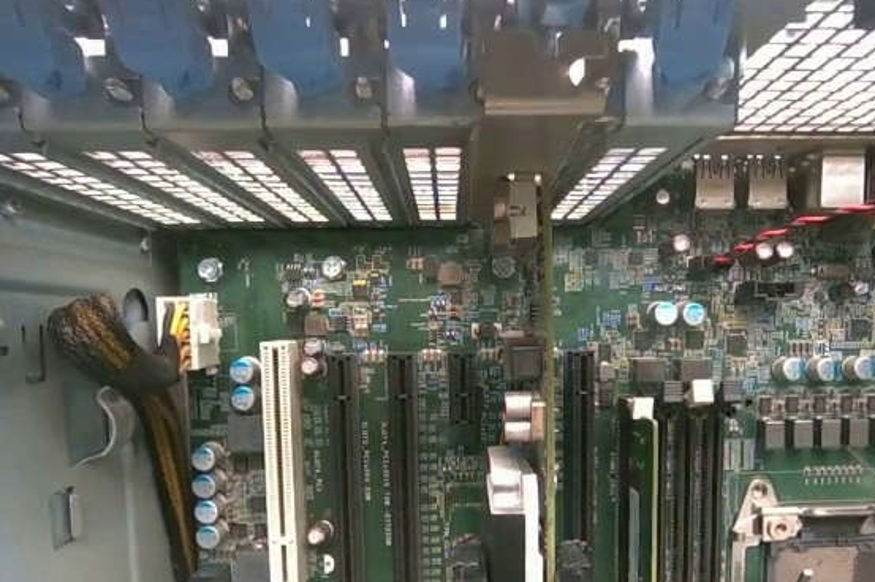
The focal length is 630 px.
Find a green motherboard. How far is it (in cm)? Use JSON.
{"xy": [768, 351], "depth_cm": 22.3}
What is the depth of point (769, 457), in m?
0.226
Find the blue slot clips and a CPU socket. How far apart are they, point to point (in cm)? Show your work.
Blue slot clips: pixel (424, 35), depth ~ 9.4 cm
CPU socket: pixel (836, 573), depth ~ 22.9 cm
Gap across the image ~ 18.8 cm
Depth gap = 22.9 - 9.4 = 13.5 cm
Total distance = sqrt(gap across the image**2 + depth gap**2) = sqrt(18.8**2 + 13.5**2) = 23.1 cm
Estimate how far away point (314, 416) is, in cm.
21.7
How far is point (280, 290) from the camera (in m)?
0.214
